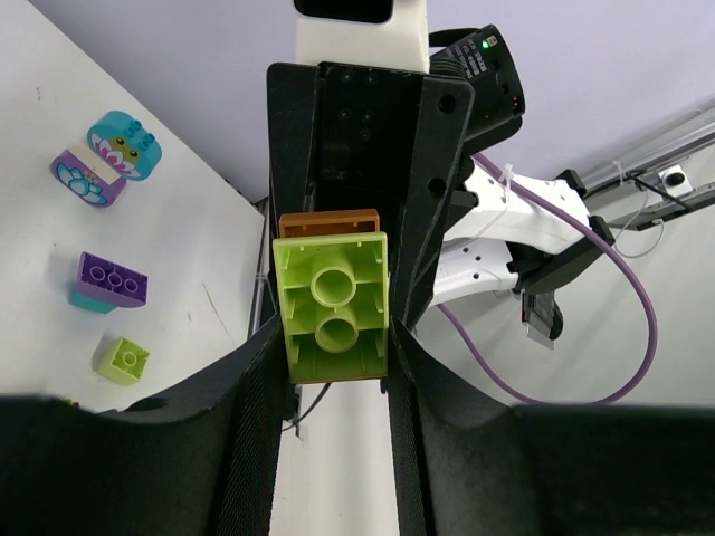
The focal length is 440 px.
Determine the distance from the lime green brick at column 331, row 319 to pixel column 127, row 402.

Around 35.5cm.

Depth comparison between the lime green brick at column 331, row 319 and pixel column 265, row 245: which is farther?

Pixel column 265, row 245.

Range to pixel column 63, row 56?

Around 50.6cm.

Range to pixel column 127, row 402?

Around 39.7cm.

How far back from the lens is pixel column 75, row 21?

Around 54.2cm.

Farther one, pixel column 392, row 83 or pixel column 20, row 240?

Pixel column 20, row 240.

